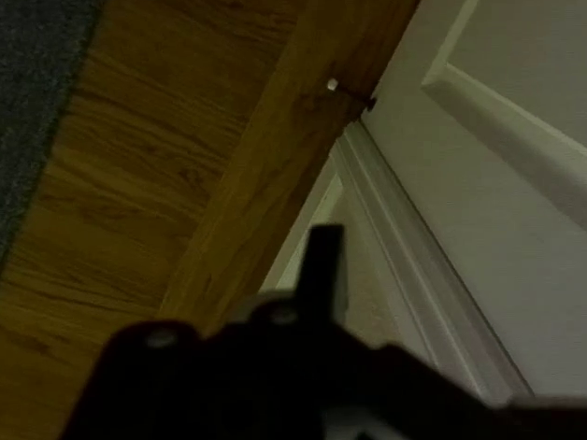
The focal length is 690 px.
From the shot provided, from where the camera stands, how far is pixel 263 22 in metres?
1.094

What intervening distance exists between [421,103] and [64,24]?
542mm

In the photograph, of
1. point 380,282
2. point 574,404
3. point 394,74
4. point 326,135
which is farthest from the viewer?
point 326,135

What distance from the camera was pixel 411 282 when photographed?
25.84 inches

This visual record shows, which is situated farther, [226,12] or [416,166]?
[226,12]

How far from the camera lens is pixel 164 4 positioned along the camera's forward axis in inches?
42.10

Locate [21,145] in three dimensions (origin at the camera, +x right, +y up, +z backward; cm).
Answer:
(-40.7, 11.6, -112.6)

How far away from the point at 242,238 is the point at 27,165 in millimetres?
352

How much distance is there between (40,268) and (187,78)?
401mm

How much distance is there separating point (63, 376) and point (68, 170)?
0.386 metres

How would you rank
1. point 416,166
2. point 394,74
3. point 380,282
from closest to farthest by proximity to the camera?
point 380,282 < point 416,166 < point 394,74

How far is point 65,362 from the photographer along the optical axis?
1.290 m

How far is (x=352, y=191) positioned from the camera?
3.180 feet

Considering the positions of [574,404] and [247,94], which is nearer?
[574,404]

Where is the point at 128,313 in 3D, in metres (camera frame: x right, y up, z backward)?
(-0.281, -0.162, -1.268)

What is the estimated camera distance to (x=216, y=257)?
1.246m

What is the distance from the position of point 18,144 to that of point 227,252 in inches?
14.43

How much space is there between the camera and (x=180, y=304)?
127.2cm

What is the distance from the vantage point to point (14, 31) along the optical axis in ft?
3.476

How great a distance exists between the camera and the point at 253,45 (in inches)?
43.57

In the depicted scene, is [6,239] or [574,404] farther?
[6,239]

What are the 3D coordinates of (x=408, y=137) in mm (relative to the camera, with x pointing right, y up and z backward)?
(150, 107, -875)

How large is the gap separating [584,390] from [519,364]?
0.074m
